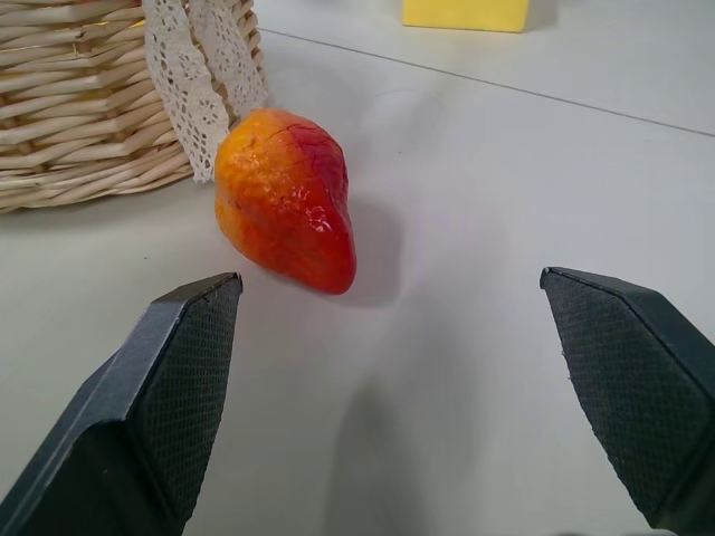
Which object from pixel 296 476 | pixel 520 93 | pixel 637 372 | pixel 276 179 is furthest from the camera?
pixel 520 93

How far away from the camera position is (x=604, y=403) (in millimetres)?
78

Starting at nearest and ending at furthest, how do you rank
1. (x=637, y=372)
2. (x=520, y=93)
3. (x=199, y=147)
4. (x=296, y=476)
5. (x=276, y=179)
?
(x=637, y=372) → (x=296, y=476) → (x=276, y=179) → (x=199, y=147) → (x=520, y=93)

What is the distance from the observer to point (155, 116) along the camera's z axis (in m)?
0.190

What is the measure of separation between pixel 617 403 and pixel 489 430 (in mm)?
57

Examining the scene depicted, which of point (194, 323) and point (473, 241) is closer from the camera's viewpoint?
point (194, 323)

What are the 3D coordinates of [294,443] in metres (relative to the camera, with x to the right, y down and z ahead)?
(-0.016, 0.049, 0.122)

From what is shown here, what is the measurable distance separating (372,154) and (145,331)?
18.4 centimetres

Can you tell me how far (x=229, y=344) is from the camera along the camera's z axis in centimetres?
9.3

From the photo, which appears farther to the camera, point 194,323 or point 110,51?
point 110,51

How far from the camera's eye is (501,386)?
13.5cm

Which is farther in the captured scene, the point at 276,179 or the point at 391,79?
the point at 391,79

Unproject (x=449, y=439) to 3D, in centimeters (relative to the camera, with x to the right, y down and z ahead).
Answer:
(2.8, 4.9, 12.5)

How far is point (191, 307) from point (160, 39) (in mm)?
148

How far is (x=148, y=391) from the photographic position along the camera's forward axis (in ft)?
0.197

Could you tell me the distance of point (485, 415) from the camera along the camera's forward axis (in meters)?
0.129

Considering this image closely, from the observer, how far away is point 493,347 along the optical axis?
0.145 meters

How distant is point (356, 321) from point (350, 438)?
0.139 feet

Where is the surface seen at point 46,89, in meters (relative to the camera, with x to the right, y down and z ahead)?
(-0.113, -0.066, 0.162)

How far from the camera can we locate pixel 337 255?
0.153 meters

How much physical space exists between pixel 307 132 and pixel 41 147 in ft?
0.356

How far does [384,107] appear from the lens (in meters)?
0.272

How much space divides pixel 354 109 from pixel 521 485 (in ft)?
0.727
